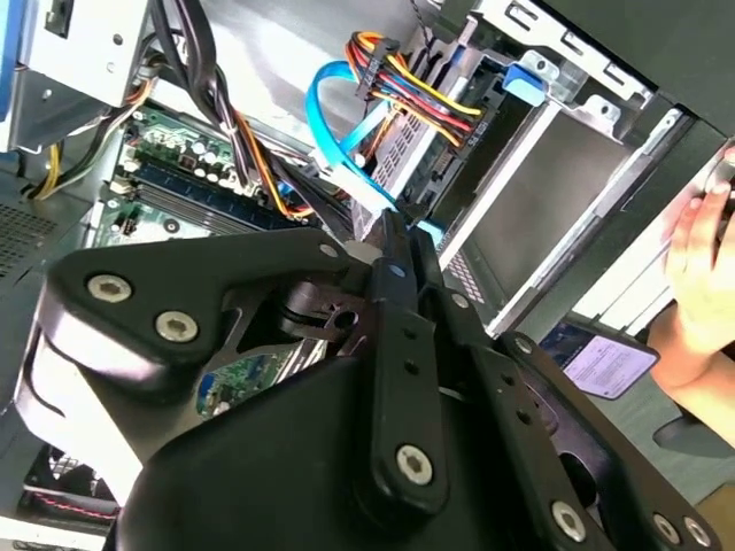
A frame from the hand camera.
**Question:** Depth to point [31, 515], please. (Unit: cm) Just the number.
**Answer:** 29.2

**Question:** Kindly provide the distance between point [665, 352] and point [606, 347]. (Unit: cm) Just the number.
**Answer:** 9.2

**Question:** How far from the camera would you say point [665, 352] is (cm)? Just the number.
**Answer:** 50.7

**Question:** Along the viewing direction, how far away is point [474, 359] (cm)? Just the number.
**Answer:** 9.8

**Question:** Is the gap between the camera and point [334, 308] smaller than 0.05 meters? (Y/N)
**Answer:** N.

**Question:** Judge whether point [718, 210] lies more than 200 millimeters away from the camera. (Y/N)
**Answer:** Y.

